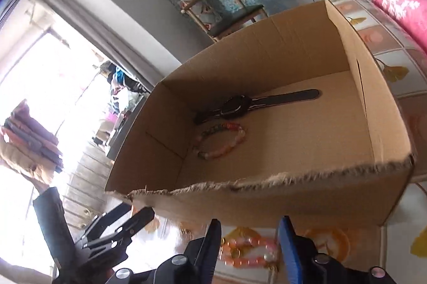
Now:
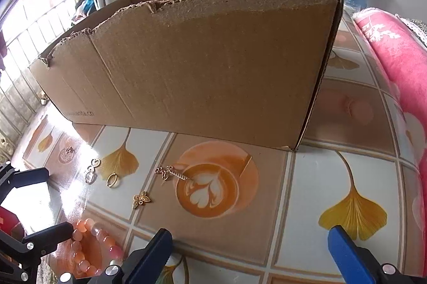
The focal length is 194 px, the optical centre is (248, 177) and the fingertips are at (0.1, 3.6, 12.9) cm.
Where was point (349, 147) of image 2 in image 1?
[425, 175]
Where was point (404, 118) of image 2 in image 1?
out of view
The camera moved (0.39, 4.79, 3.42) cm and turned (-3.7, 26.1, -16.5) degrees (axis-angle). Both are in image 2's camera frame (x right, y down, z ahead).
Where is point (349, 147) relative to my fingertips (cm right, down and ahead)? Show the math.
Same point in image 1: (425, 175)
Lens distortion: too large to triangulate
Depth ≈ 13.9 cm
Right of the camera ≈ 8.0 cm
Down from the camera ≈ -2.4 cm
From the fingertips = (right, down, depth) - fingertips = (8.0, -2.4, 13.9) - (0.1, 3.6, 12.9) = (7.9, -6.0, 1.0) cm
Between the fingers? no
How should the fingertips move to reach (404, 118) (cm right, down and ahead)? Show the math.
Same point in image 1: out of view, so can't triangulate
Depth ≈ 16.2 cm
Right of the camera ≈ 17.9 cm
Down from the camera ≈ -6.8 cm
From the fingertips = (right, down, depth) - fingertips = (17.9, -6.8, 16.2) - (0.1, 3.6, 12.9) = (17.8, -10.4, 3.3) cm
Between the fingers? no
